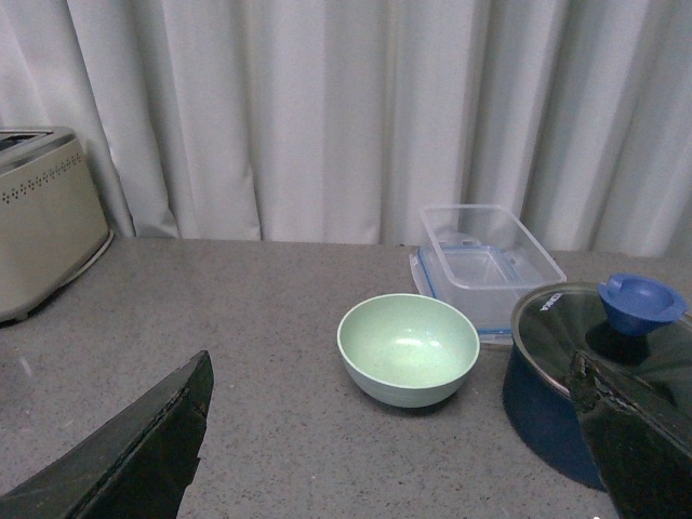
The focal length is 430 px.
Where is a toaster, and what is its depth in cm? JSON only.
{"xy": [54, 227], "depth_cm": 57.1}
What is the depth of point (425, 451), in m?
0.370
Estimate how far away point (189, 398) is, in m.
0.086
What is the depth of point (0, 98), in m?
0.620
